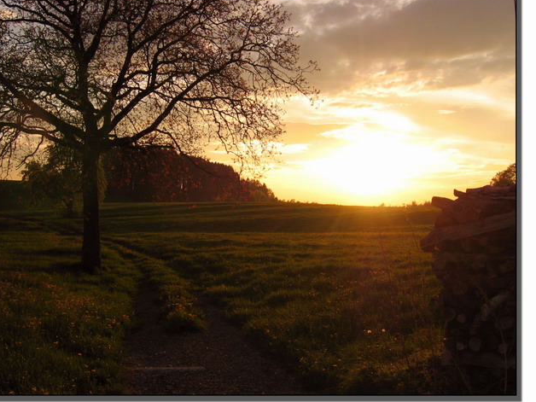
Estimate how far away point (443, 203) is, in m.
6.46
